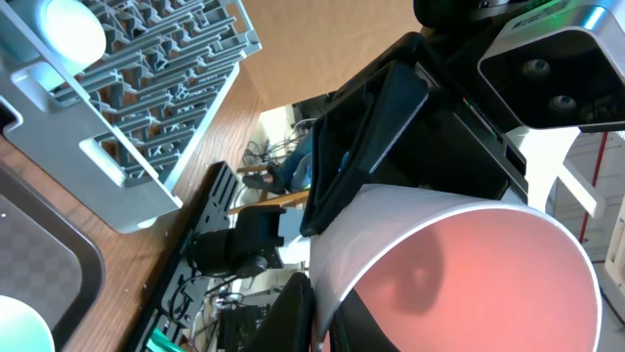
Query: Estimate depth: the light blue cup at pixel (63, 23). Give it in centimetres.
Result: 25.9 centimetres.
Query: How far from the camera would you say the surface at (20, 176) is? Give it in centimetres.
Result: 29.6 centimetres.
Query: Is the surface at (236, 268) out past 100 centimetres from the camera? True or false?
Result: False.
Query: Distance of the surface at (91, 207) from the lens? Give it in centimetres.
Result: 35.2 centimetres.
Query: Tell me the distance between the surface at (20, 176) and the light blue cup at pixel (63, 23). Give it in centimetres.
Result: 14.8 centimetres.
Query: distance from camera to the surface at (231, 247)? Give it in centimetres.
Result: 42.3 centimetres.
